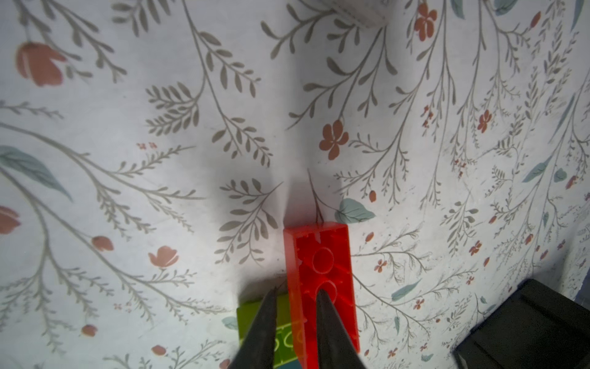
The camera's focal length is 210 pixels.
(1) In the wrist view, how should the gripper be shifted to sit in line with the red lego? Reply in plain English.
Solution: That's 0.01 meters right and 0.00 meters up.
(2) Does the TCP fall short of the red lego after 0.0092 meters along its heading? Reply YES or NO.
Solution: YES
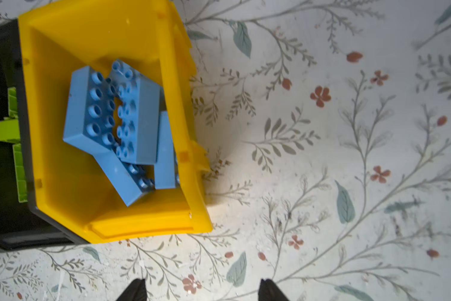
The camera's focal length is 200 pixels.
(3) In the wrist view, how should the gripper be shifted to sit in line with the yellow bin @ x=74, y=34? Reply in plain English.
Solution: That's 0.11 meters left and 0.11 meters up.
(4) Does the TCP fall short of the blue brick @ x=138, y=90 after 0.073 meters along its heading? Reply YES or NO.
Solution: YES
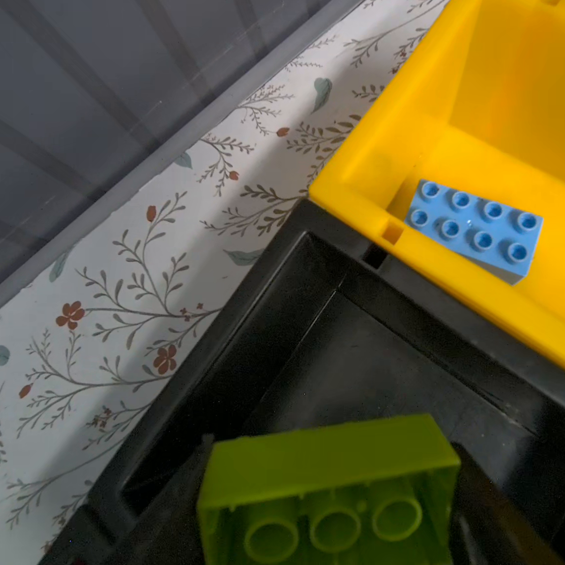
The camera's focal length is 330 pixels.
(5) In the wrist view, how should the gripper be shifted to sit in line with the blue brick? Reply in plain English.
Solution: That's 0.08 meters right and 0.03 meters up.
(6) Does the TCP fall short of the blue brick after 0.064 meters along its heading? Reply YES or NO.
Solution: YES
